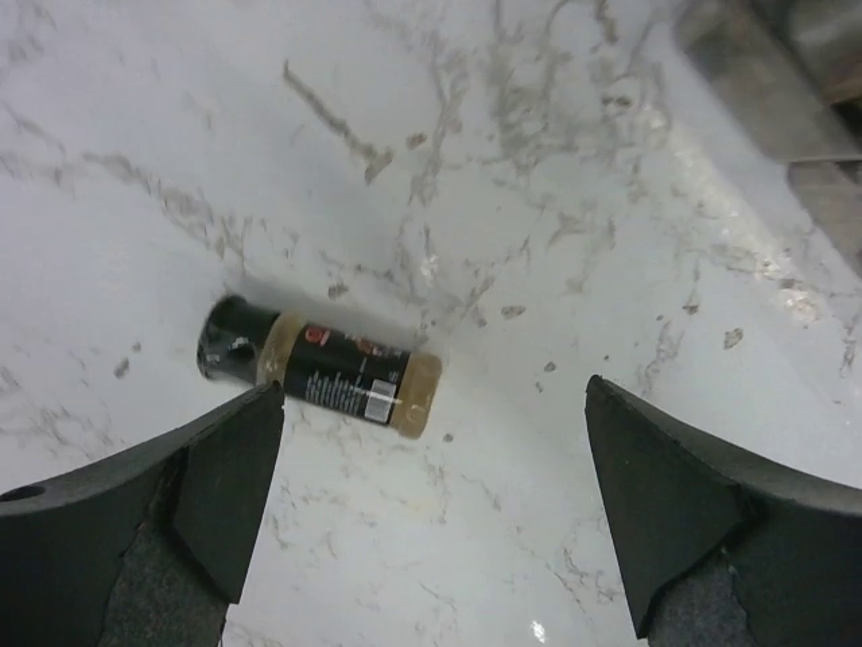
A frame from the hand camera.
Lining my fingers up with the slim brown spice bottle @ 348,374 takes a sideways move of 3.8 cm to the left.
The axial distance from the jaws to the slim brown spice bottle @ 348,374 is 5.0 cm.
